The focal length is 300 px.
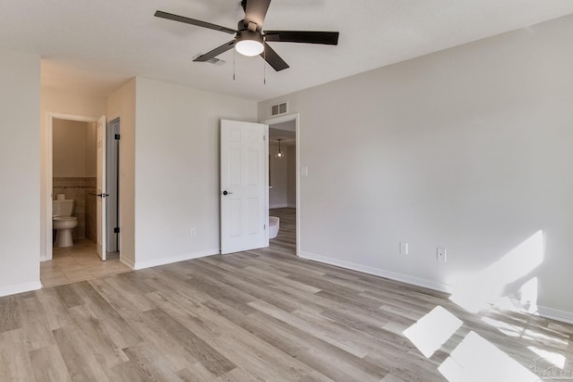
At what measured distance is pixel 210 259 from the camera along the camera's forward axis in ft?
14.6

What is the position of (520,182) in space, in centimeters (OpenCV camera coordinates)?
(205, -8, 268)

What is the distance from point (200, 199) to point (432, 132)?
322 centimetres

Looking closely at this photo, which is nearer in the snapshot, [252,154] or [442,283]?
[442,283]

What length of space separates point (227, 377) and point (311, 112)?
11.4ft

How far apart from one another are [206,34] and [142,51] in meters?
0.83

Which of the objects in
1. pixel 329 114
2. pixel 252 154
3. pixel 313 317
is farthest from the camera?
pixel 252 154

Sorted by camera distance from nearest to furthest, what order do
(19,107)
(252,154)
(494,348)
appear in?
(494,348), (19,107), (252,154)

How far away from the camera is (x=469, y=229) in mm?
2963

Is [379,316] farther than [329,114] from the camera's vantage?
No

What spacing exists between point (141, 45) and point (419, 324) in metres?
3.56

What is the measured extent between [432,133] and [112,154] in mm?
4531

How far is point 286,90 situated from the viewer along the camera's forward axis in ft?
14.9

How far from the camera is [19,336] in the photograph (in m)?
2.25

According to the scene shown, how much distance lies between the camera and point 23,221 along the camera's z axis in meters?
3.16

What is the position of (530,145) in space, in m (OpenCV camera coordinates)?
(2.10, -0.39, 2.63)

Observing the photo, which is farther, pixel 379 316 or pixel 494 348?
pixel 379 316

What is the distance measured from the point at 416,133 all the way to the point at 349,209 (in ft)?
4.02

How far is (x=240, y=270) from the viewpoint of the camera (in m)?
3.90

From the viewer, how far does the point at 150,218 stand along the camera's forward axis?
13.3ft

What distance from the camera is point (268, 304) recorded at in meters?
2.84

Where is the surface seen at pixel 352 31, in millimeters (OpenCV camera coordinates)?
(591, -1419, 2721)

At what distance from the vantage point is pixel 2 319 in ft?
8.23
